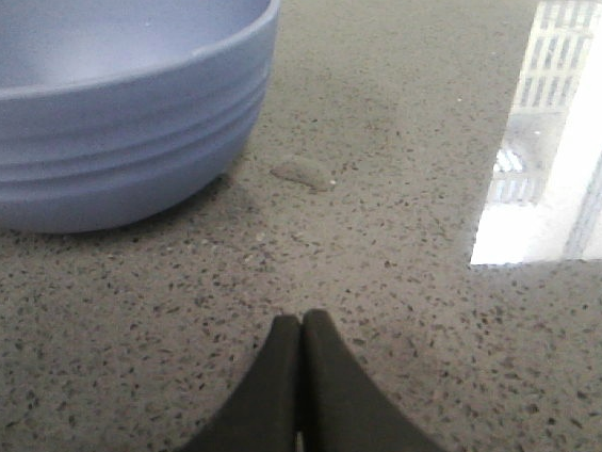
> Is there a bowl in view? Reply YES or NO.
YES.
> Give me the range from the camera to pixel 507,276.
7.1 inches.
